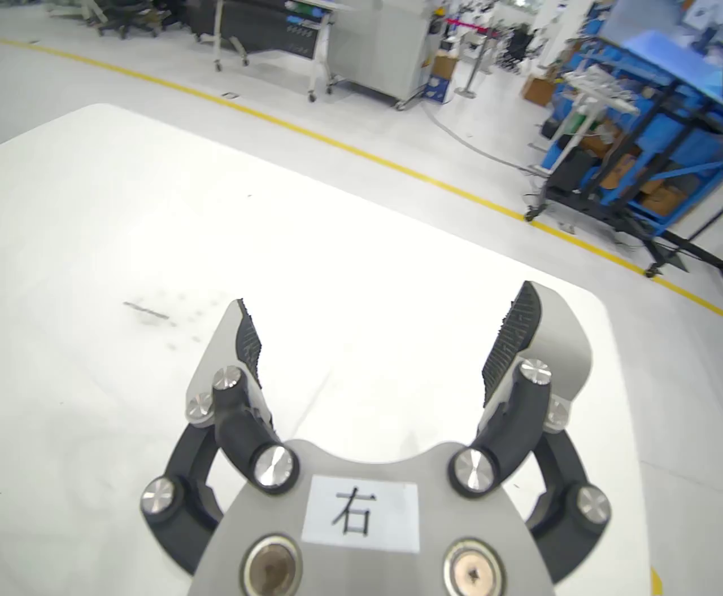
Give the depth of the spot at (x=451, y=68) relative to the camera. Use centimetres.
250.8 centimetres.
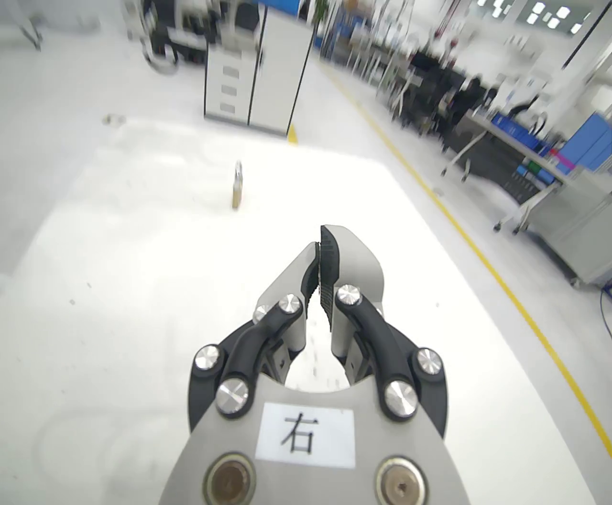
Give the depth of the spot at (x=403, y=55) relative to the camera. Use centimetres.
490.2 centimetres.
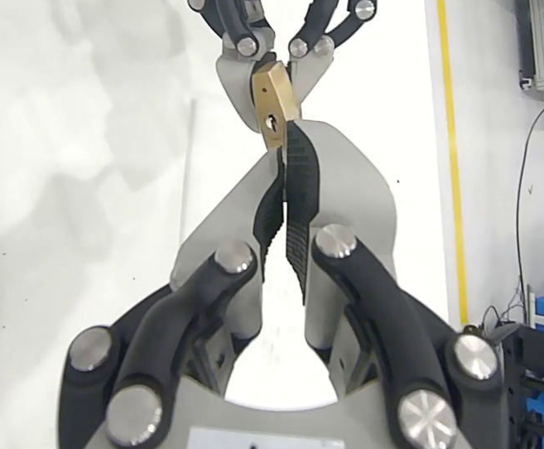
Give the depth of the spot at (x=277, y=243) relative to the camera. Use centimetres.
34.3 centimetres.
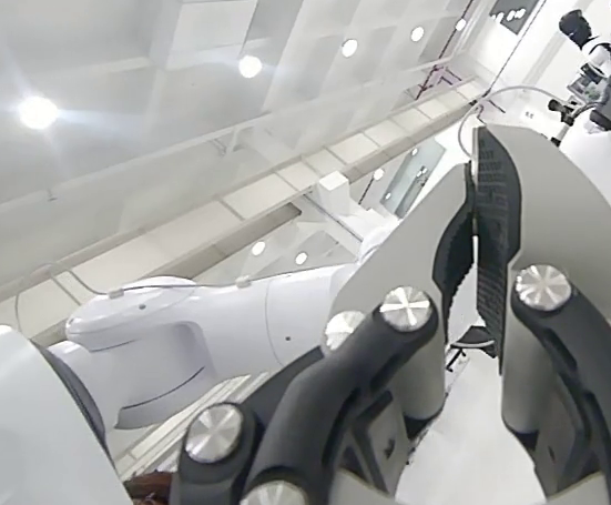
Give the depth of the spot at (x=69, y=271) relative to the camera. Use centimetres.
505.1 centimetres.
